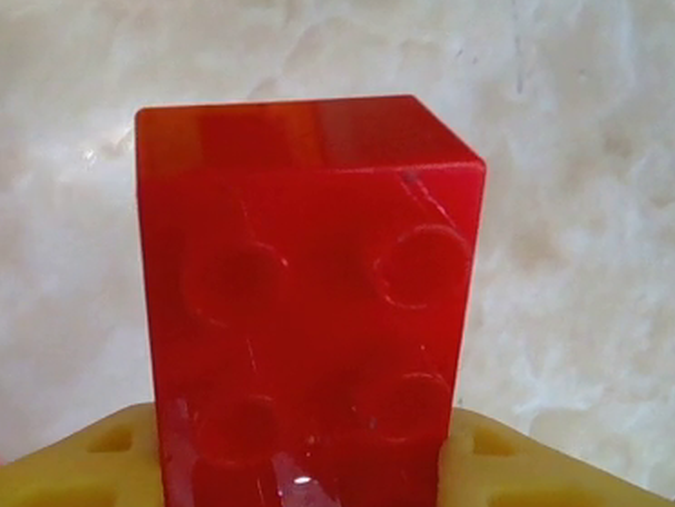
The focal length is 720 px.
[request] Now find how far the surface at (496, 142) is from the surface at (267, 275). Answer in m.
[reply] 0.220
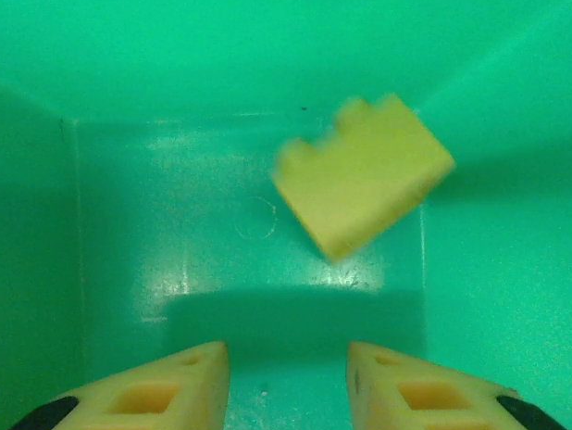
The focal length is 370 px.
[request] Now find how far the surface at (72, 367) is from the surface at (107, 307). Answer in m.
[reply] 0.018
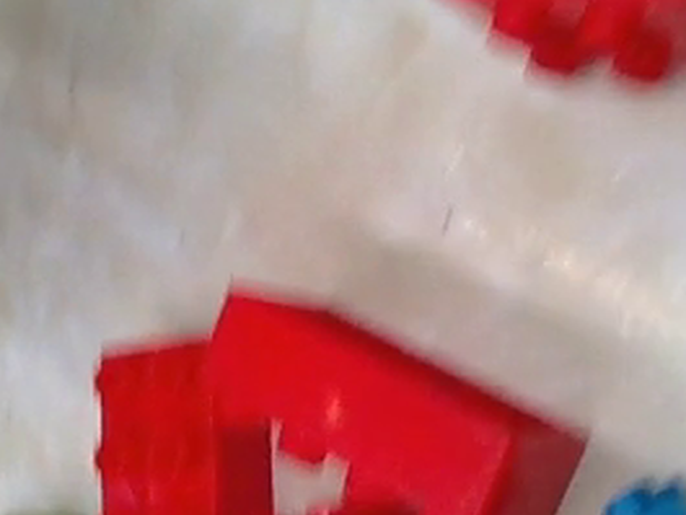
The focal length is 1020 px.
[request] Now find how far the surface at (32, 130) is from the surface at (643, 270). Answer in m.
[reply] 0.171
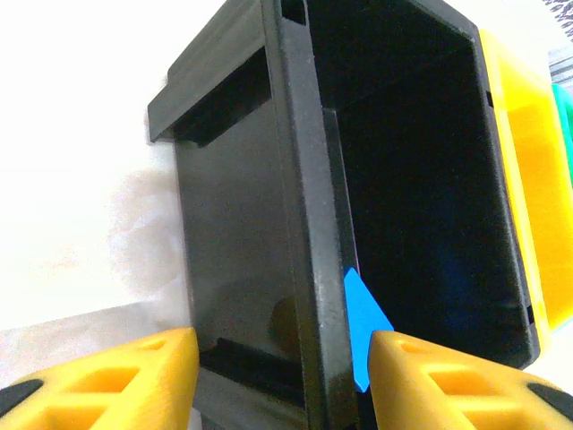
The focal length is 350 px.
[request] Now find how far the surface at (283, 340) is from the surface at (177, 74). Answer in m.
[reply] 0.092
